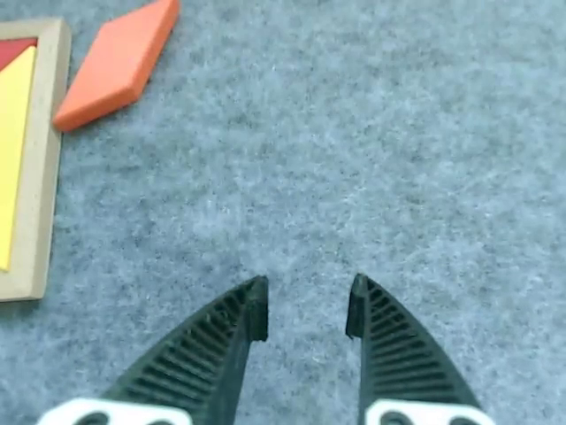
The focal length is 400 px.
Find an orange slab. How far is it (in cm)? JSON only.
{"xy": [112, 75], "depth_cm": 16.3}
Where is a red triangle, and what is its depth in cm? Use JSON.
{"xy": [11, 48], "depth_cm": 16.9}
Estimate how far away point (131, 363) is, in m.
0.14
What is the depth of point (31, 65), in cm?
16.6
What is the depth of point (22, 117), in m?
0.16
